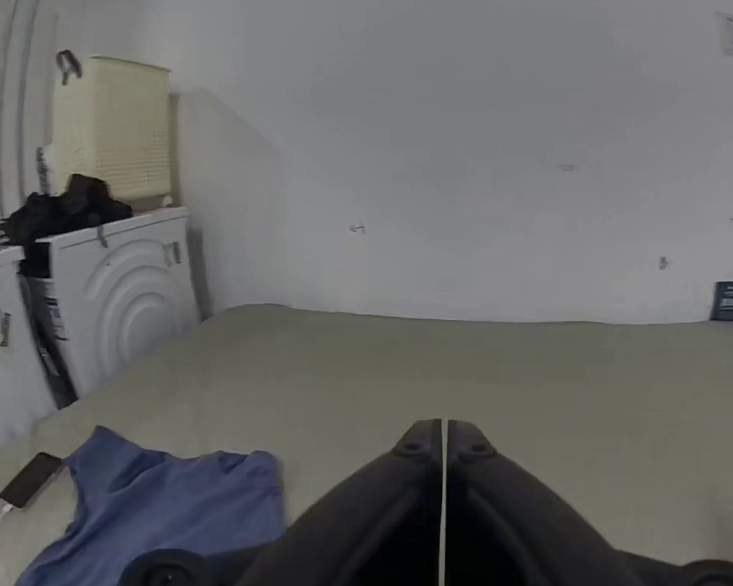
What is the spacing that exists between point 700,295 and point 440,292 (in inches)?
34.95

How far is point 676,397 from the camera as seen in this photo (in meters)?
0.613

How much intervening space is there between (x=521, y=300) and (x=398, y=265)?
400 millimetres

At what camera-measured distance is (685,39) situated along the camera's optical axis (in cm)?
76.1

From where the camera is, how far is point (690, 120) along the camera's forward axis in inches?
33.02

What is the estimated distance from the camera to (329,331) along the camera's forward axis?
113.8cm

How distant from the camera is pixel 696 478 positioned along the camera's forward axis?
40.9 cm

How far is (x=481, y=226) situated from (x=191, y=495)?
3.269 feet

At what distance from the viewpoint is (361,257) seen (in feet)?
4.151

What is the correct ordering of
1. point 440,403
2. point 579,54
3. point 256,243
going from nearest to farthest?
point 440,403
point 579,54
point 256,243

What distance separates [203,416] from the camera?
0.720 metres

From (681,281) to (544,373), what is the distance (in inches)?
26.27

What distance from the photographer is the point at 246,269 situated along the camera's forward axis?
4.605ft

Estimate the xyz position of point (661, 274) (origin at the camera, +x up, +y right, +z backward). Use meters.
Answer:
(0.045, 0.917, -1.001)

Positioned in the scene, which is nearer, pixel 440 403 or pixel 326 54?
pixel 440 403

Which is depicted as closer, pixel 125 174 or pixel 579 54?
pixel 579 54

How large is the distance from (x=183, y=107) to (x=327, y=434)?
1286 millimetres

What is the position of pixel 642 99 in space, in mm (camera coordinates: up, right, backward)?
(575, 800, -874)

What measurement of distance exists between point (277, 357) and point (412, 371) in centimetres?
33.7

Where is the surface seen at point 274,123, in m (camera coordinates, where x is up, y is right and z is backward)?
(0.548, -0.321, -1.221)

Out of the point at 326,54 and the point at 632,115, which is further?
the point at 326,54

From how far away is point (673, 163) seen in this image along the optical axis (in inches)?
35.33

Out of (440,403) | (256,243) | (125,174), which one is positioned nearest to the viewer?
(440,403)
